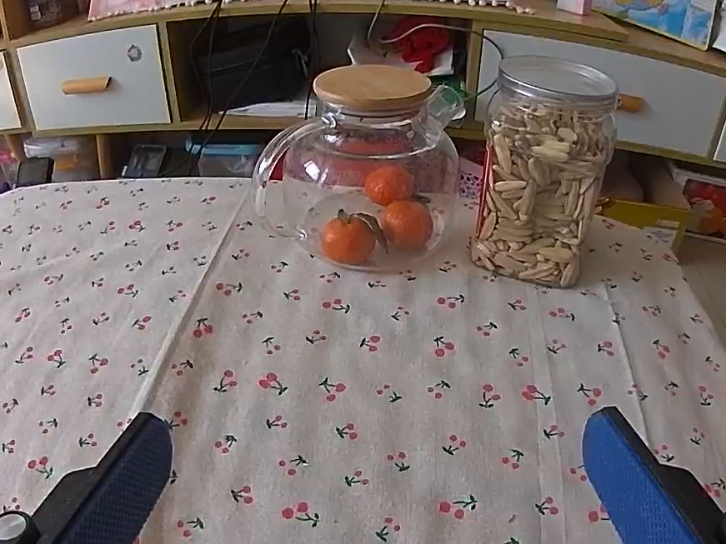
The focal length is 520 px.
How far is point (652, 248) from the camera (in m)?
0.416
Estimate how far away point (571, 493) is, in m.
0.244
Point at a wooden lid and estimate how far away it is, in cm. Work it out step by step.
Location: (347, 87)
Edges: (314, 89), (430, 89)
Span in the image = 430 - 314 = 116 px
Real span ≈ 7.9 cm
Depth = focal length * real span / span in the image = 520 * 7.9 / 116 = 35.4 cm
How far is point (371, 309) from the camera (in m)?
0.351
